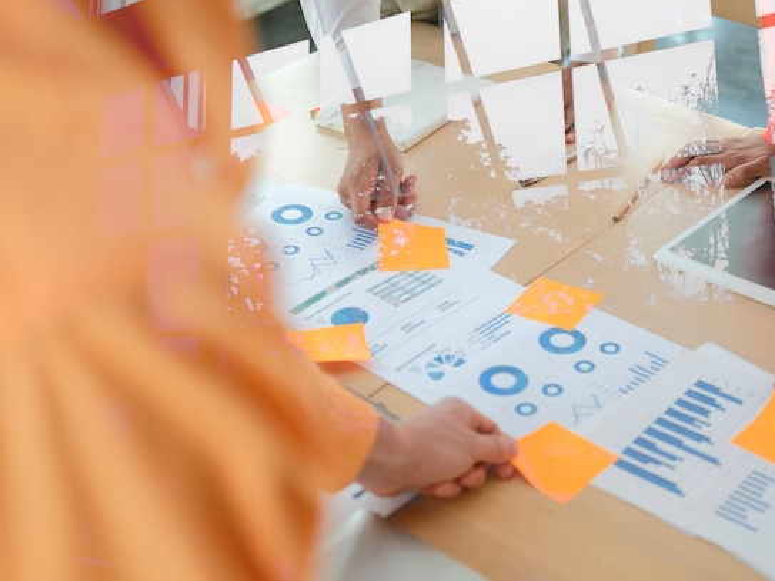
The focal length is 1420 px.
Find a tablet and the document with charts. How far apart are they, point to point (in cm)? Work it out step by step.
Tablet: pixel (770, 243), depth: about 152.4 cm
Document with charts: pixel (491, 346), depth: about 142.3 cm
Gap in the image plane: about 32.0 cm
Depth gap = 152.4 - 142.3 = 10.1 cm
Distance = sqrt(gap in the image plane^2 + depth gap^2) = sqrt(32.0^2 + 10.1^2) = 33.6 cm
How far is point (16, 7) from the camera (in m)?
0.85
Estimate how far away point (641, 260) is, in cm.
152.4
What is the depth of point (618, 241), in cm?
156.3
